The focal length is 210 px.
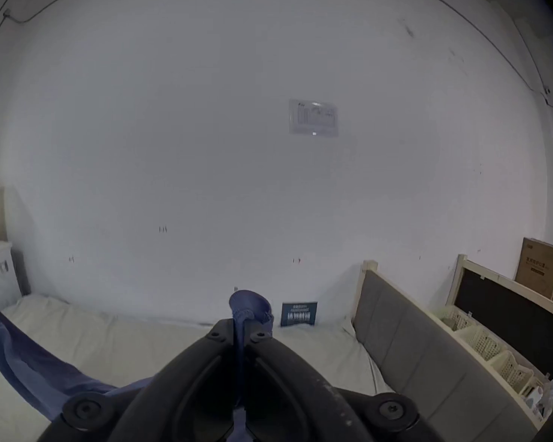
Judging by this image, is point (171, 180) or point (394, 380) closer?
point (394, 380)

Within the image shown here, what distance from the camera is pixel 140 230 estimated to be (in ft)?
2.797

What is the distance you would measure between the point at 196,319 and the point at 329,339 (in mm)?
651

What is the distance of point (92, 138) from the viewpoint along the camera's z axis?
74.9 cm

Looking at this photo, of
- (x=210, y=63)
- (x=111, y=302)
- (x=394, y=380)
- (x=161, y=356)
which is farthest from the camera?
(x=111, y=302)

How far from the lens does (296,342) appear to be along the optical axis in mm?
841

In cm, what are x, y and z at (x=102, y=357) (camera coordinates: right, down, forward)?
(-65.7, 53.6, 51.7)

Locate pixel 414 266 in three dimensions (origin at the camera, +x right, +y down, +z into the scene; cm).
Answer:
(80.2, 24.6, 106.0)

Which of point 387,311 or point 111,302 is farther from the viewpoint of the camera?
point 111,302

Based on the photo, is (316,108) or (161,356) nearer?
(161,356)

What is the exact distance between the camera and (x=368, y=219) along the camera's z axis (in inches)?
38.65

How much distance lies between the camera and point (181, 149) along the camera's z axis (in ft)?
2.728

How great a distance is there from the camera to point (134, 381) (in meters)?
0.472

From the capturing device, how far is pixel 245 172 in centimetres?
88.2

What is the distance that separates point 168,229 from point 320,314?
861 millimetres

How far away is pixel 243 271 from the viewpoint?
93.9cm

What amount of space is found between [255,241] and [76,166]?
1.033m

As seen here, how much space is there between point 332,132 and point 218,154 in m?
0.521

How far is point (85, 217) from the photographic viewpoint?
0.799 m

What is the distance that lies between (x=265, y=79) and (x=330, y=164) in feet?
1.592

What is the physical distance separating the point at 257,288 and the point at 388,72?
133.2 centimetres

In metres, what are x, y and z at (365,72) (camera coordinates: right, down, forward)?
(0.485, -0.760, 0.880)

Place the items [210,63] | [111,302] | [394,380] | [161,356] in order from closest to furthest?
[394,380] < [161,356] < [210,63] < [111,302]
